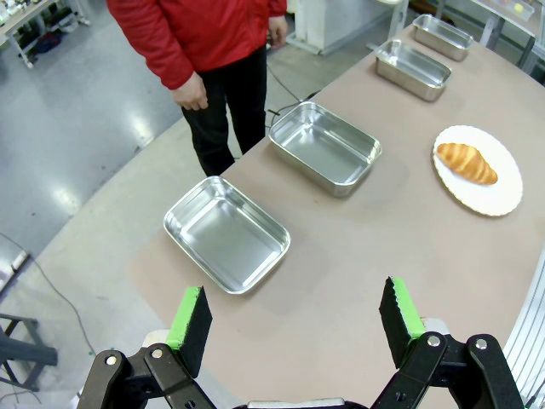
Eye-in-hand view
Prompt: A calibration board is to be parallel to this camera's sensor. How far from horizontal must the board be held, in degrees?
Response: 29

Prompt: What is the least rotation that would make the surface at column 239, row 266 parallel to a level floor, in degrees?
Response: 1

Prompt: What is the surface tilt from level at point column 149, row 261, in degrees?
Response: 0

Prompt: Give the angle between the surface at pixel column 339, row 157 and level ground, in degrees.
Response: 1

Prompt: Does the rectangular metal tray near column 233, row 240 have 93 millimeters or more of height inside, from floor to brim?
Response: No.

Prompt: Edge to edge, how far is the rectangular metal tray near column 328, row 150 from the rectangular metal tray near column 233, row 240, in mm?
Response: 97

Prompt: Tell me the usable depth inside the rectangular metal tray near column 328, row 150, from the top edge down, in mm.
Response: 55

